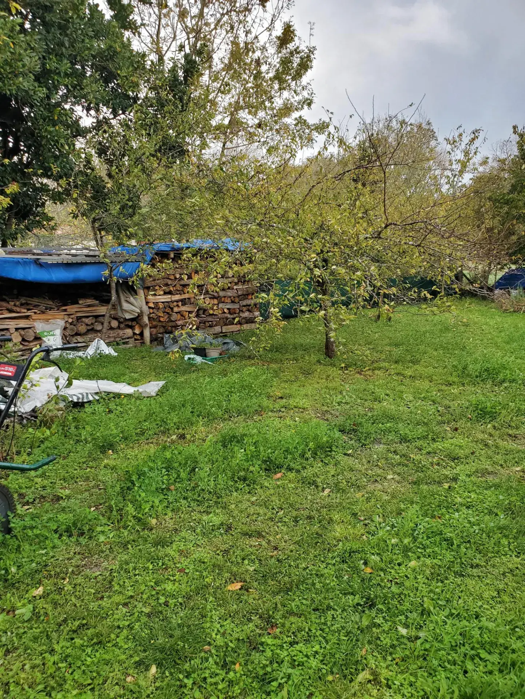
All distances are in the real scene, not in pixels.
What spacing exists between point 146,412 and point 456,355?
5421 mm

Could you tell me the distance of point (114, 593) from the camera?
94.2 inches

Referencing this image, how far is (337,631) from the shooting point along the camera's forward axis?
2.10 metres

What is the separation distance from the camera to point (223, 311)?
1040 cm

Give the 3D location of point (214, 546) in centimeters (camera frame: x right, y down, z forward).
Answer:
(-32, 131, 275)

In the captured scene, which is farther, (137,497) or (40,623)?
(137,497)

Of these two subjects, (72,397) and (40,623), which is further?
(72,397)

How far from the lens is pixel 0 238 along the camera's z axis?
26.9 feet

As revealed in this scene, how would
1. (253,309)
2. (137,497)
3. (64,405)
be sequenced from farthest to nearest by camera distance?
(253,309) > (64,405) > (137,497)

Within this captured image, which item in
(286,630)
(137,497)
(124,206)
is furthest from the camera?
(124,206)

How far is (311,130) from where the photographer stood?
22.9 ft

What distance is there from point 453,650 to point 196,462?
234cm

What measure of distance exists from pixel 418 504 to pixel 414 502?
49mm

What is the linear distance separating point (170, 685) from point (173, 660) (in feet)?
0.41

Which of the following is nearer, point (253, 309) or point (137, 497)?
point (137, 497)

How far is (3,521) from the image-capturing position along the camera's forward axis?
9.06ft

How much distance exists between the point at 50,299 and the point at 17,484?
5920 millimetres

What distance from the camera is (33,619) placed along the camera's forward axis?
7.33 feet

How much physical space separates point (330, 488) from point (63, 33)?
28.8 feet

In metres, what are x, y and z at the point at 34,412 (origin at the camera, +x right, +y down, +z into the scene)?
(-2.70, 0.75, 4.89)

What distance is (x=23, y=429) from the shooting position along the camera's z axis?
4.60 meters

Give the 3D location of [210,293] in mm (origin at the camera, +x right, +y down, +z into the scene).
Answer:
(-1274, -1385, 10117)

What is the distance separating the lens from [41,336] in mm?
7938
